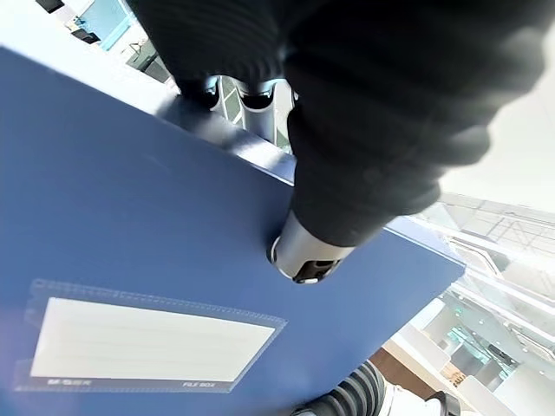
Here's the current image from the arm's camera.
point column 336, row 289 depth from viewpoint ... 0.148 m
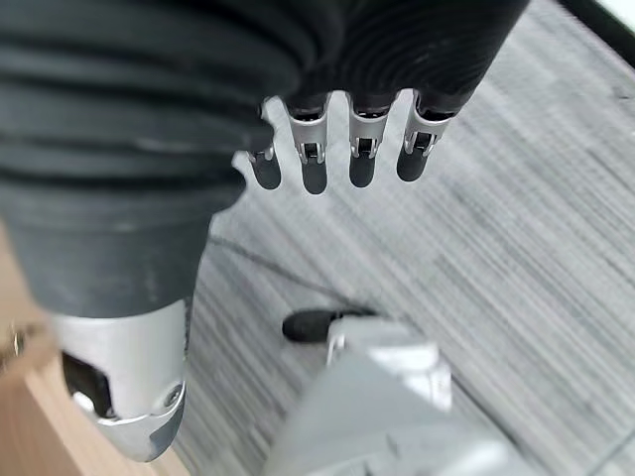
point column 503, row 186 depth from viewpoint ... 0.604 m
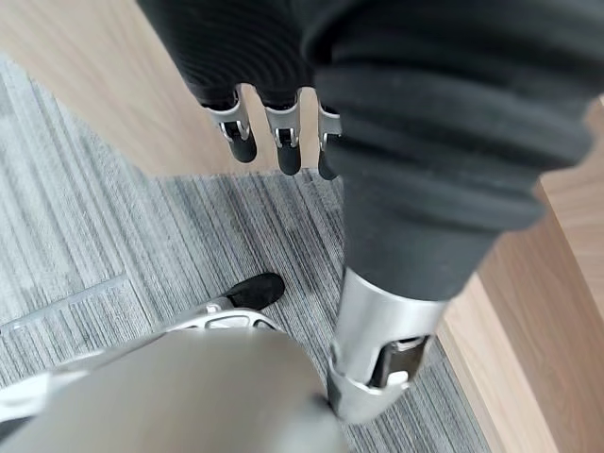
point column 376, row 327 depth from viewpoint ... 0.079 m
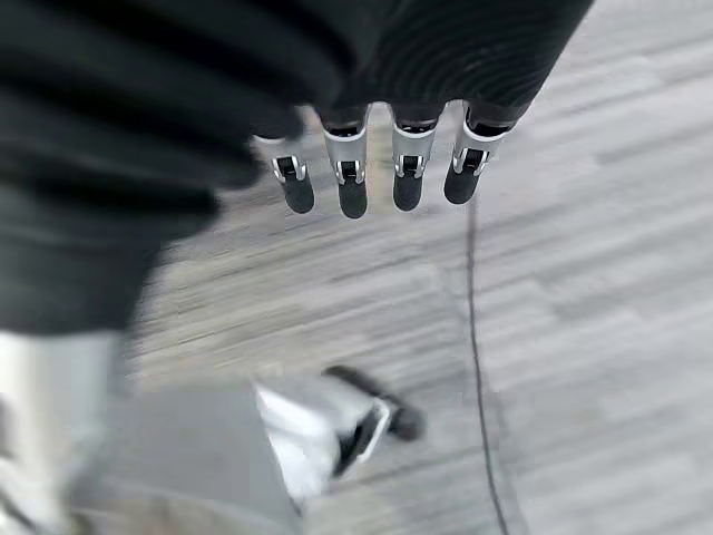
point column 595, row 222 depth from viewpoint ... 0.607 m
